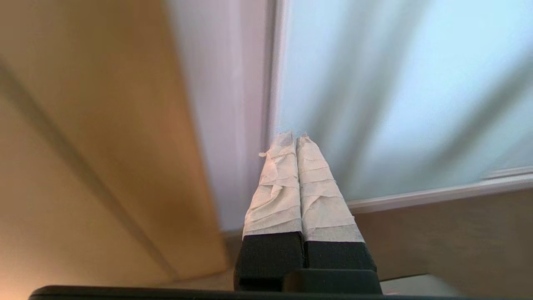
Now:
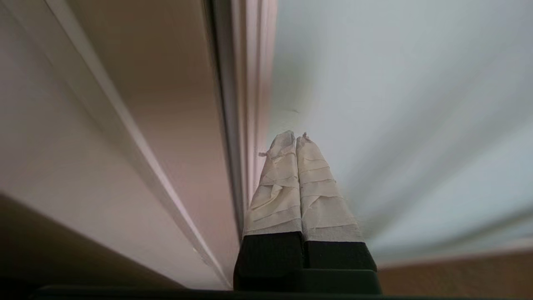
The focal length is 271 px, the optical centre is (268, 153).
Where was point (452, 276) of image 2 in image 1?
[449, 214]
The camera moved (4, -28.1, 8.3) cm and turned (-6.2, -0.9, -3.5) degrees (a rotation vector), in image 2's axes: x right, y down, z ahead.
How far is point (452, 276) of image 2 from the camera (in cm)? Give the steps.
In image 1: (449, 214)
Lens distortion: small
Without the rotation = (449, 214) rotated by (6.2, 0.9, 3.5) degrees = (448, 195)
Parallax in y = 195 − 276 = -81 px
Pixels from centre = 195 − 153 = 42 px
Depth = (focal length × move down − pixels from centre × move ahead) / parallax = (271 × (-28.1) − 42 × 8.3) / (-81) = (-7615.1 − 348.6) / (-81) = -7963.7 / (-81) = 98.3 cm
